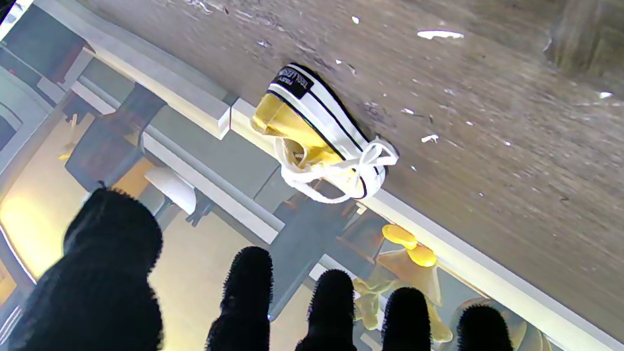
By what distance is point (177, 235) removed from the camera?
67.3 centimetres

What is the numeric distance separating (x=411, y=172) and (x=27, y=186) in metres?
0.847

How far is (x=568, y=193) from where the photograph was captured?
8.65 inches

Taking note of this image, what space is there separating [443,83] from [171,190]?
0.613 meters

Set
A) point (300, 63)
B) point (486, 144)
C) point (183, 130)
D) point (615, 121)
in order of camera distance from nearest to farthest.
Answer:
point (615, 121) < point (486, 144) < point (300, 63) < point (183, 130)

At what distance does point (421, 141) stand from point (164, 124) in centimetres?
59.7

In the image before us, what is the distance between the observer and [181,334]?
61.3 cm

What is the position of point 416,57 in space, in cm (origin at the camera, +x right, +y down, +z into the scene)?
(5.6, -6.2, 20.1)

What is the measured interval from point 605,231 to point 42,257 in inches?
36.31

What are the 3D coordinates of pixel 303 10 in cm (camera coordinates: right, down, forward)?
(-0.6, -10.5, 24.5)

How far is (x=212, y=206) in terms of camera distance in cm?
66.9

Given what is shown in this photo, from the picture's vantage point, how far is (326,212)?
60.2 cm

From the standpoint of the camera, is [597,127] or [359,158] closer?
[597,127]

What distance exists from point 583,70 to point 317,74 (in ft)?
0.755

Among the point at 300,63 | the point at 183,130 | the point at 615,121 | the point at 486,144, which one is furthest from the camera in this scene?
the point at 183,130

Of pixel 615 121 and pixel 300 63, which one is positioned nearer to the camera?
pixel 615 121

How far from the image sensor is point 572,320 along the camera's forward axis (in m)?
0.472

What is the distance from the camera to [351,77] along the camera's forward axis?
291 millimetres

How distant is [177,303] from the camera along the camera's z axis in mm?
632

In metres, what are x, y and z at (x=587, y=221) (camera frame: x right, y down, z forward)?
(0.181, 0.030, 0.234)

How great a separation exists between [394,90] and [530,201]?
13.4 cm

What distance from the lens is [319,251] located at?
587mm

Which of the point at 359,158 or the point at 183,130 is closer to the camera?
the point at 359,158
